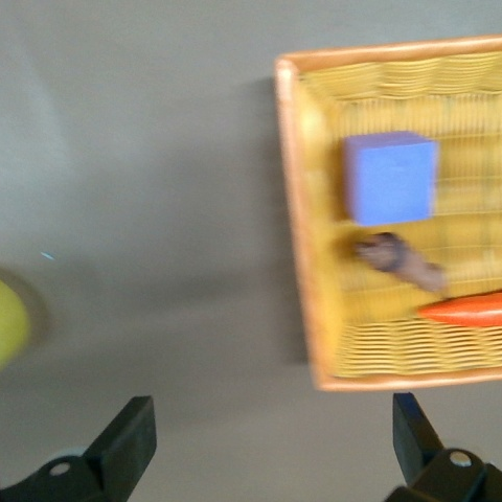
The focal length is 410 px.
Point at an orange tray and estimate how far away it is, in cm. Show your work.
Position in the image: (311, 314)
Edges: (453, 40), (484, 380)
Size in the image = √((484 - 453)² + (380 - 40)²) = 341 px
Actual size ≈ 28.4 cm
Distance = focal length · actual size / size in the image = 410 · 28.4 / 341 = 34.1 cm
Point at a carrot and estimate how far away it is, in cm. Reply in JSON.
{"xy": [499, 307], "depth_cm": 38.6}
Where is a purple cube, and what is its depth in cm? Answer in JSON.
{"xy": [390, 177], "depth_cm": 31.0}
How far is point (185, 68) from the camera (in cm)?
35.0
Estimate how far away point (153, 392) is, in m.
0.44
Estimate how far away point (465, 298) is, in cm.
40.1
